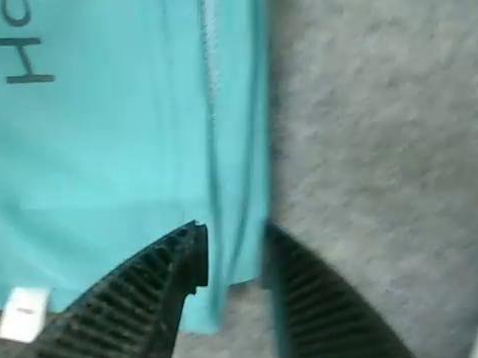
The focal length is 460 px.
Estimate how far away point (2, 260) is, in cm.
18.6
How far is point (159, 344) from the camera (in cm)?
9.5
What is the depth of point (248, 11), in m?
0.16
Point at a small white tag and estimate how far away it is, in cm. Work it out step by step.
Location: (20, 315)
Endpoints: (3, 309), (45, 318)
Span in the image = sqrt((45 - 3)^2 + (318 - 309)^2) = 43 px
Physical span: about 1.8 cm
Depth = focal length * physical span / span in the image = 460 * 1.8 / 43 = 19.3 cm
